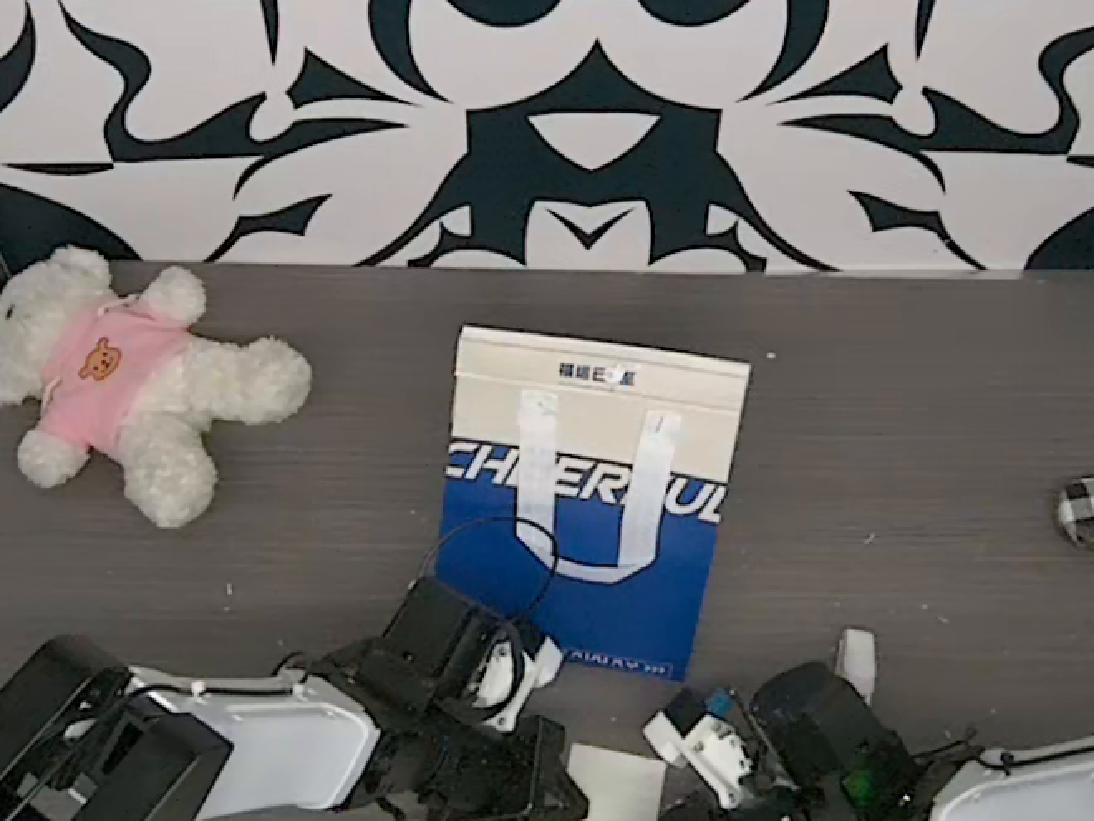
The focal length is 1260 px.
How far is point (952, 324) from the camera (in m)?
1.24
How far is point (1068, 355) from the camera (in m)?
1.19
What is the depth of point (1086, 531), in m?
1.01
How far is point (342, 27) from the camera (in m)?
1.06
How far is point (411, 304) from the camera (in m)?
1.25
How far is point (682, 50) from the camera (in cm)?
108.6
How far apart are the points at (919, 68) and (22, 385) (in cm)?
83.2
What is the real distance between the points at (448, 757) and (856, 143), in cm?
68.6
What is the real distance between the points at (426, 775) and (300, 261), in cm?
61.0
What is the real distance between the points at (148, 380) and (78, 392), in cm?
6.5
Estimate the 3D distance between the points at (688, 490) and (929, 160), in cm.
51.2
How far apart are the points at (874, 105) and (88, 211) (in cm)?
74.0
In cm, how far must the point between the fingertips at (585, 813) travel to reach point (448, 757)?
15.2
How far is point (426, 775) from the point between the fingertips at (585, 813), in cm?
15.9
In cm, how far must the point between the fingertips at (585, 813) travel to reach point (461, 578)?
19.1
